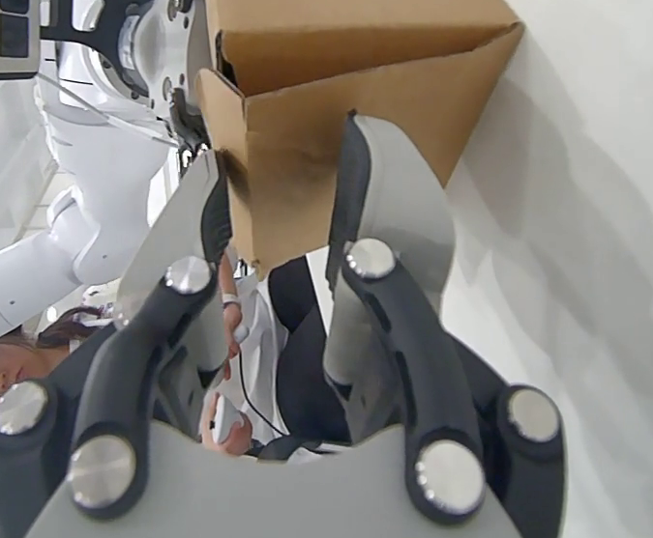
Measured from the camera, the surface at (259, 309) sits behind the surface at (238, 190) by 83.5 cm.
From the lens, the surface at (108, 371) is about 7.1 cm away.
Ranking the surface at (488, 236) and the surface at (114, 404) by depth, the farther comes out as the surface at (488, 236).
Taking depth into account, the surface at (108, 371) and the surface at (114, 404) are 0.6 cm apart.
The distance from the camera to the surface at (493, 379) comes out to 8.2 cm.
